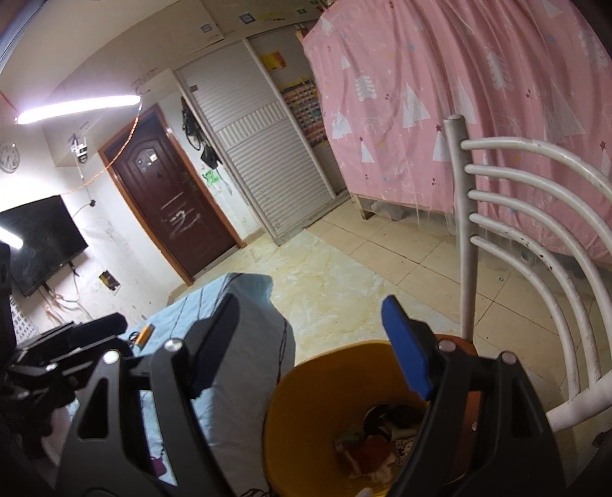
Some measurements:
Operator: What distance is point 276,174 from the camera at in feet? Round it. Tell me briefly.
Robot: Relative to the camera, point 276,174 sits at a depth of 7 ft.
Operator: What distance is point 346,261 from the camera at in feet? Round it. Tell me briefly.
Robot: Relative to the camera, point 346,261 sits at a depth of 5 ft.
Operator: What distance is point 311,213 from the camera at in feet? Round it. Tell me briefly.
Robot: Relative to the camera, point 311,213 sits at a depth of 8 ft.
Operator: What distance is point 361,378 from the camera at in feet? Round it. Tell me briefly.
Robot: Relative to the camera, point 361,378 sits at a depth of 1 ft.
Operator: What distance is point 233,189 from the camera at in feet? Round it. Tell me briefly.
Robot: Relative to the camera, point 233,189 sits at a depth of 8 ft.
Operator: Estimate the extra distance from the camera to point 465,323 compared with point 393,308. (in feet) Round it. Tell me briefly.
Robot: The depth of point 465,323 exceeds that of point 393,308 by 1 ft.
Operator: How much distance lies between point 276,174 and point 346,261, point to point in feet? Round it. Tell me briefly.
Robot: Going straight from point 276,174 to point 346,261 covers 3 ft.
